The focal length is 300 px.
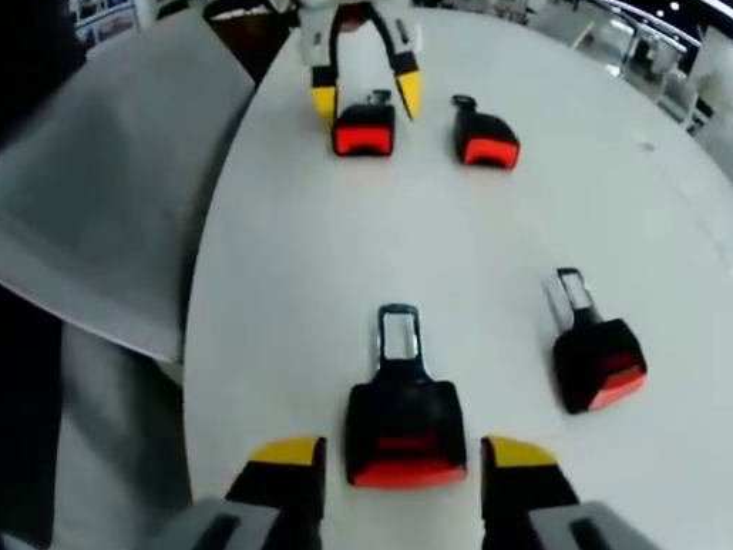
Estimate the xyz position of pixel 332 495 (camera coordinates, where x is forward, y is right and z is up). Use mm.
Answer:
(114, -18, -103)

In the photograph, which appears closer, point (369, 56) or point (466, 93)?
point (466, 93)

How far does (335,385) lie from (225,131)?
12.90 inches

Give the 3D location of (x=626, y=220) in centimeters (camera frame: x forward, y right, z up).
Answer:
(20.7, 24.7, 6.2)

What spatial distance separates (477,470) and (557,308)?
0.111 metres

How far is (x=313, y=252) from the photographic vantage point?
7.58 inches

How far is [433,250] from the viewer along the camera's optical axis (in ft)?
0.620

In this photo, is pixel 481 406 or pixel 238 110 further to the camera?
pixel 238 110

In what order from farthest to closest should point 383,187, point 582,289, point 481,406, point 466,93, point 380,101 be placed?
point 466,93 → point 380,101 → point 383,187 → point 582,289 → point 481,406

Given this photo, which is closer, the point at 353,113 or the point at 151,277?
the point at 151,277

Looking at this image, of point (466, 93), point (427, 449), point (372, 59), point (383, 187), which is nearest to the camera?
point (427, 449)

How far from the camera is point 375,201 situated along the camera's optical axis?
0.216m

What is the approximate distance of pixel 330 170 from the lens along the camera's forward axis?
0.788 ft

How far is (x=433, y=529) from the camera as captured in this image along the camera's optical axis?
0.101m

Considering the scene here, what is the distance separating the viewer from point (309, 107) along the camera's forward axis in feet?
1.037

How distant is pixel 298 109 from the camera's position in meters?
0.317

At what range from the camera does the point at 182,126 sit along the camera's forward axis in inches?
9.40

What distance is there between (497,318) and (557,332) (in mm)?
41

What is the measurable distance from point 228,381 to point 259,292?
5.7 centimetres

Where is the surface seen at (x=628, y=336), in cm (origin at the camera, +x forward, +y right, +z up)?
(11.5, 14.2, -2.9)

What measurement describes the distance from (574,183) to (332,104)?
0.237 m

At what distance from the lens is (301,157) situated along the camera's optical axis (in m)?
0.254

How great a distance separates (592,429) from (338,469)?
0.470 feet
